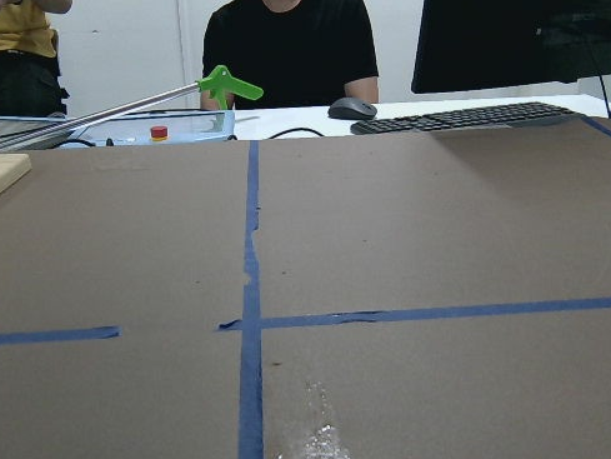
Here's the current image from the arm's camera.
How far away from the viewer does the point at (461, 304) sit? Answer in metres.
0.335
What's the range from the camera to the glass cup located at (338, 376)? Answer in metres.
Not in frame
